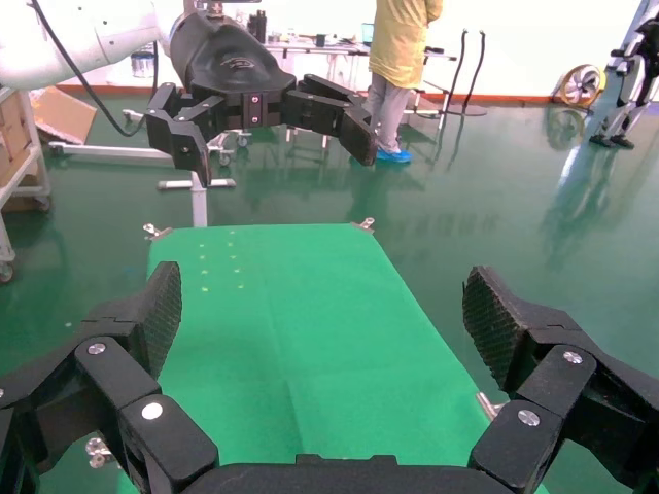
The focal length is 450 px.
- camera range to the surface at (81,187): 2473 mm
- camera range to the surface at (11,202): 2213 mm
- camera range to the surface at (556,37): 4624 mm
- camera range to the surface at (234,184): 2893 mm
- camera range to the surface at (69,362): 96 mm
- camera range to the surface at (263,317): 876 mm
